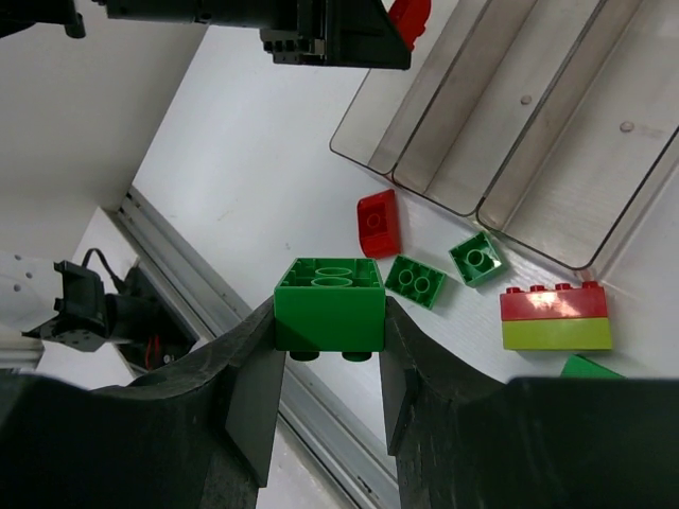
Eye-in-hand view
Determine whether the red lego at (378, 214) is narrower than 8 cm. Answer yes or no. Yes
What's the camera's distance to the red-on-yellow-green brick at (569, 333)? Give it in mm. 259 mm
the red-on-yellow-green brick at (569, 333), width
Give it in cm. 1.9 cm
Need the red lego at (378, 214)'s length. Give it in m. 0.056 m
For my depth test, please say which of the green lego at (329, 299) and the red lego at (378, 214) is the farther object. The red lego
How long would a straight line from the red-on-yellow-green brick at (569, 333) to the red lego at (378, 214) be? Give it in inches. 7.2 in
